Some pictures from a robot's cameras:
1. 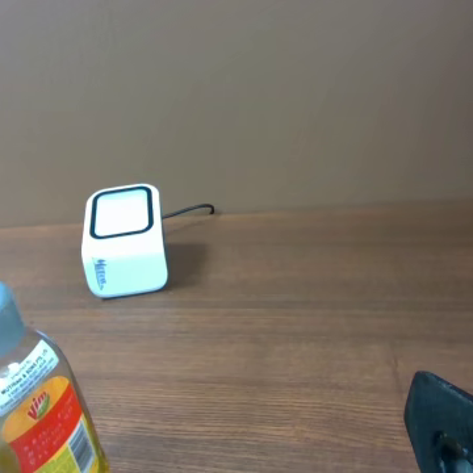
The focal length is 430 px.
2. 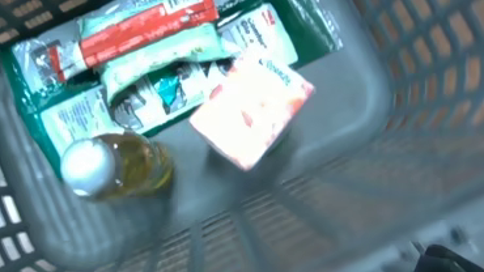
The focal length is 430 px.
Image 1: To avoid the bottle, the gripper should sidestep right.
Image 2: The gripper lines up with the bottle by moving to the left.
